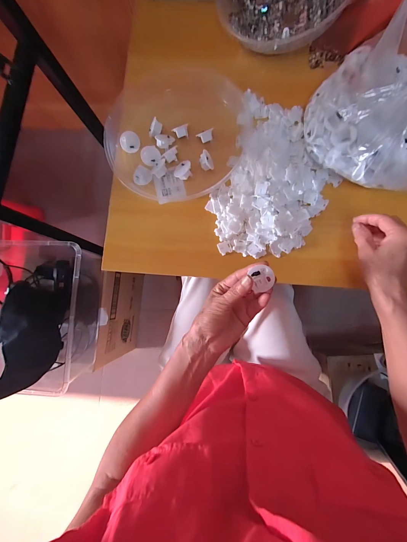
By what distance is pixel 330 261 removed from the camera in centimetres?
40.1

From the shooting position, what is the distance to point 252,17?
44.0cm

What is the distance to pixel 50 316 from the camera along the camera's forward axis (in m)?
0.509

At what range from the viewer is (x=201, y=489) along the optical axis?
0.661 ft

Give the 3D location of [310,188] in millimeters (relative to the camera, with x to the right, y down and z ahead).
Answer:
(168, -129, 394)

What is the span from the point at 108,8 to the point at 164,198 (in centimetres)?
58.3

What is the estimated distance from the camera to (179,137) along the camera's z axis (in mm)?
423

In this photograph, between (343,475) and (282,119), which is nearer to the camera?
(343,475)

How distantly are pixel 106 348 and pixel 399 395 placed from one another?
0.635m

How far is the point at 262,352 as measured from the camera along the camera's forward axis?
1.516 ft

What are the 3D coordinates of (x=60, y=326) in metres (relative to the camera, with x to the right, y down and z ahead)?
(-0.304, 0.118, 0.534)

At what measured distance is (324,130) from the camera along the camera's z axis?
1.199ft

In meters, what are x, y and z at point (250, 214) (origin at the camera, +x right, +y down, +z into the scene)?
(0.076, -0.090, 0.405)

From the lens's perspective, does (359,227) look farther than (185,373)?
Yes

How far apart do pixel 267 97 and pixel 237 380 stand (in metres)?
0.542

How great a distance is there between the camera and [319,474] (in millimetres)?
224

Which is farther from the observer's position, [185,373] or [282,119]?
[282,119]

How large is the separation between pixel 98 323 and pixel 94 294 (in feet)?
0.250

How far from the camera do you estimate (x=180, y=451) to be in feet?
0.759

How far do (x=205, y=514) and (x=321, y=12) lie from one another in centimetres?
66.2

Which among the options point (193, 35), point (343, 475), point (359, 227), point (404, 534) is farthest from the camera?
point (193, 35)

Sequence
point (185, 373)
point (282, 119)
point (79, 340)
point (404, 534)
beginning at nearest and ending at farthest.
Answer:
point (404, 534), point (185, 373), point (282, 119), point (79, 340)

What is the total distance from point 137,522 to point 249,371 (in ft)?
0.783
